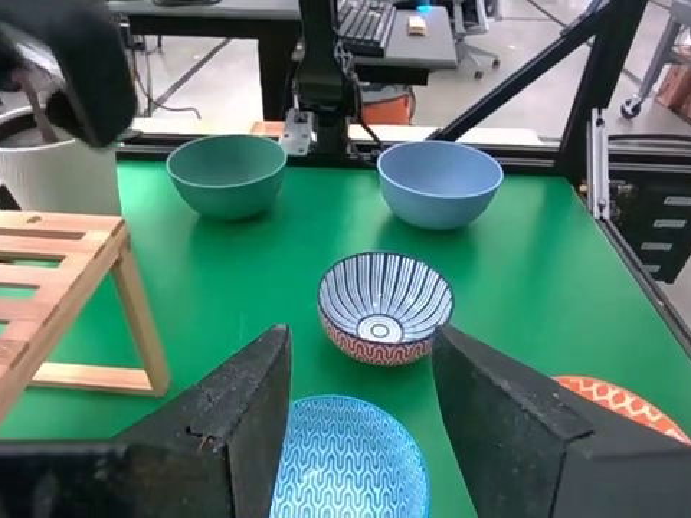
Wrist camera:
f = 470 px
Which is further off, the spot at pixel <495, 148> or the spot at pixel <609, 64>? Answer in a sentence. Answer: Out of the spot at pixel <495, 148> and the spot at pixel <609, 64>, the one further from the camera is the spot at pixel <495, 148>.
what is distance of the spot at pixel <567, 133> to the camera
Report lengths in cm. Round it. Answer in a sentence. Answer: The estimated depth of the spot at pixel <567, 133> from the camera is 69 centimetres.
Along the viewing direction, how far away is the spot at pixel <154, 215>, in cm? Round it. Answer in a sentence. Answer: The distance between the lens and the spot at pixel <154, 215> is 60 centimetres.
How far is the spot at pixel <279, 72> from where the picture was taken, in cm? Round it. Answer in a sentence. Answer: Looking through the camera, the spot at pixel <279, 72> is about 107 centimetres away.
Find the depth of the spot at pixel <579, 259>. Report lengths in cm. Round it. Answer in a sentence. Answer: The distance between the lens and the spot at pixel <579, 259> is 56 centimetres.
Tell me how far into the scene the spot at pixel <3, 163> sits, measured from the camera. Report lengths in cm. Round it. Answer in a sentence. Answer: The z-distance from the camera to the spot at pixel <3, 163> is 44 centimetres.
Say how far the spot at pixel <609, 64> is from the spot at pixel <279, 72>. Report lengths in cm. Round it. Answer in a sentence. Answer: The distance from the spot at pixel <609, 64> to the spot at pixel <279, 72> is 69 centimetres.
